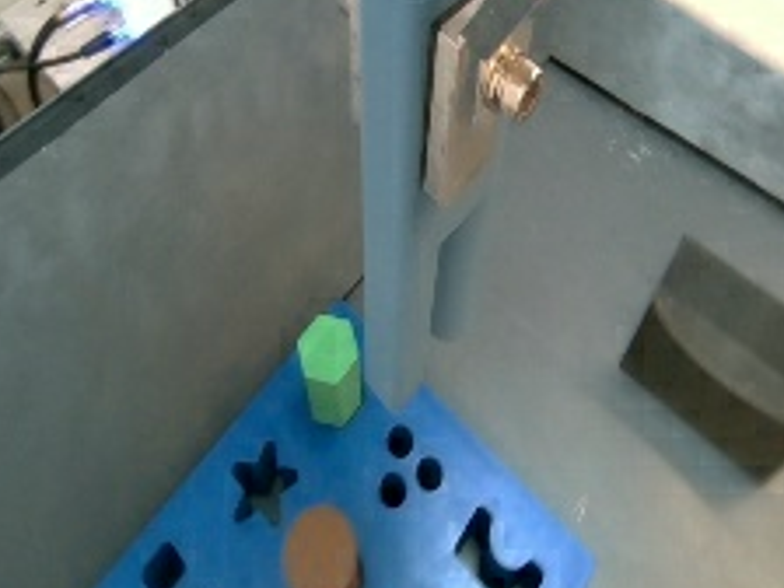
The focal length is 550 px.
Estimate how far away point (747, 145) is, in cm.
54.4
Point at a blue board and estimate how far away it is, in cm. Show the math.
Pixel: (491, 582)
Edge pixels: (152, 523), (558, 523)
Apparent size = 558 - 152 = 406 px
Actual size ≈ 26.5 cm
Distance from the camera = focal length · actual size / apparent size = 550 · 26.5 / 406 = 35.9 cm
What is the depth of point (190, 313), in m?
0.41
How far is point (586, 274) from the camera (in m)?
0.51
